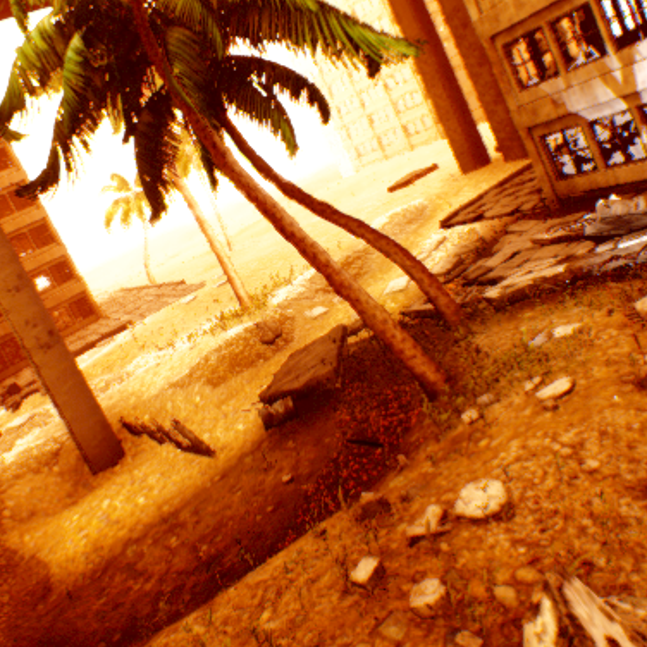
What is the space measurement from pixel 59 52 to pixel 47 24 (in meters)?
0.74

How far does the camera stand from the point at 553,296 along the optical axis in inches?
449

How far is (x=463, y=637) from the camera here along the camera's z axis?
4559mm

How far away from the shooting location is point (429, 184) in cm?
3399

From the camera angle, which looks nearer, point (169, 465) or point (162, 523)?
point (162, 523)

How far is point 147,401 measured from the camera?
20.3 meters

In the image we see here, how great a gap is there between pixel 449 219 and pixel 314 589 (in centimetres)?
1907

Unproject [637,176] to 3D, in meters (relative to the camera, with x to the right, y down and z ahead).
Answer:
(8.57, -4.19, 16.06)

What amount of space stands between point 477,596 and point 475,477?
1799 mm

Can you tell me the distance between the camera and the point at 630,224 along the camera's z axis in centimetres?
1149

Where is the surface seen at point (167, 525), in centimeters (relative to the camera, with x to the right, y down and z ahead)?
(-366, 458, 1300)

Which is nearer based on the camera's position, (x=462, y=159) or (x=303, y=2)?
(x=303, y=2)

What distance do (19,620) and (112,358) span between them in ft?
49.6

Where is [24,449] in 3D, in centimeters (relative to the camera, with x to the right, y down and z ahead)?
(-1080, 450, 1932)

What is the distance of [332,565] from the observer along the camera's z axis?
6.23 m

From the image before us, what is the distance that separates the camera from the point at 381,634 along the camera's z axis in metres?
4.92

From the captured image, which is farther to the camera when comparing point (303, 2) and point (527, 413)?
point (303, 2)

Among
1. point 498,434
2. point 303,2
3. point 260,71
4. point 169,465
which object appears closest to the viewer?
point 498,434

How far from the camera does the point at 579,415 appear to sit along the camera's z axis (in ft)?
22.4

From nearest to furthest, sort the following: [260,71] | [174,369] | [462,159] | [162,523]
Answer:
[260,71]
[162,523]
[174,369]
[462,159]

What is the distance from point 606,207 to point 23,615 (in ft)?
47.7

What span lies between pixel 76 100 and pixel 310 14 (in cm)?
495

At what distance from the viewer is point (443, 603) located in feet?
16.1
